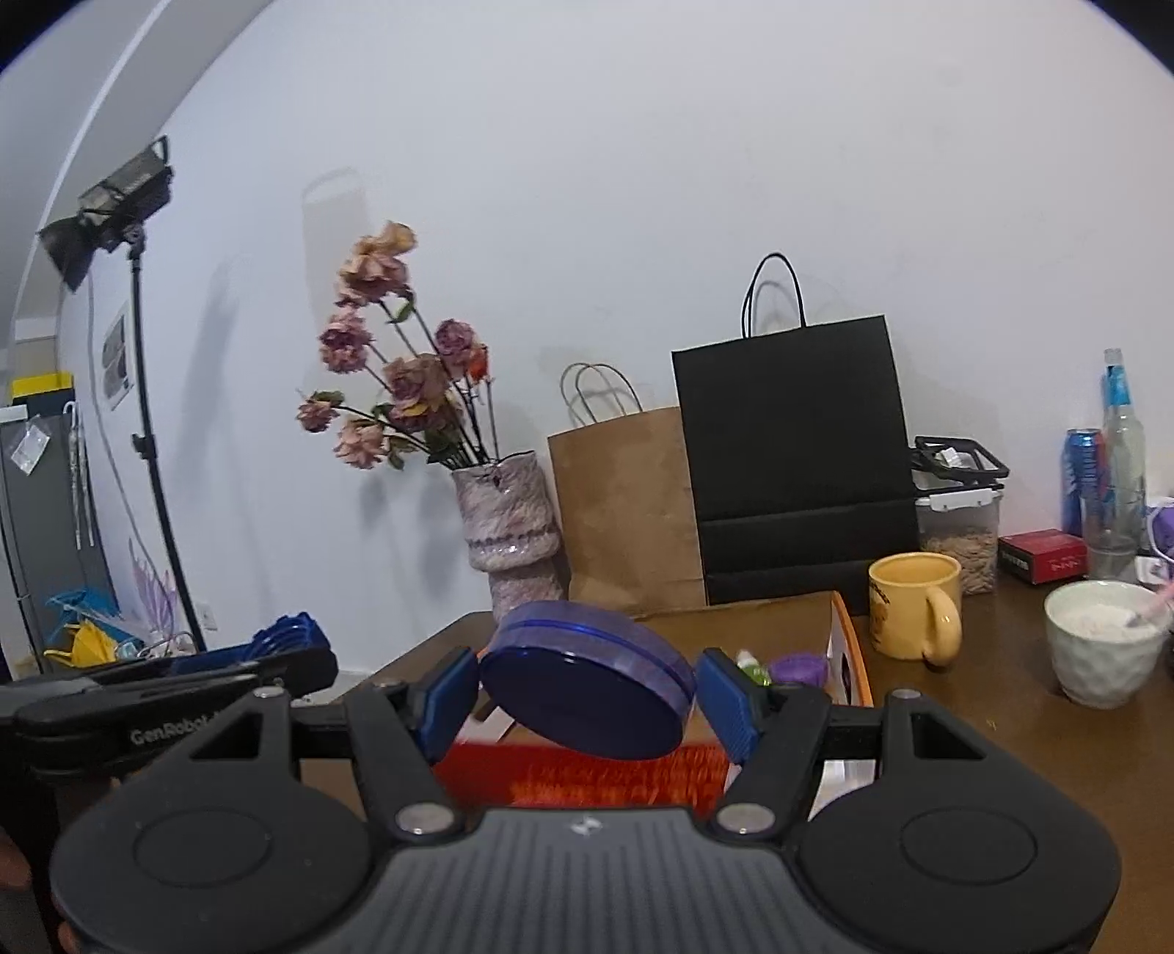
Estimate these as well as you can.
Measuring x from the photo's centre, increasing to the right, is the light stand at column 150, row 445's horizontal error positive or negative? -> negative
With x counting up from the image's left edge, would assigning the yellow mug's x to the purple round lid by mistake give an x that is too small or too large? -> too large
Tapping the yellow mug on its left edge sends it which way, toward the centre or away from the centre of the image? -> away from the centre
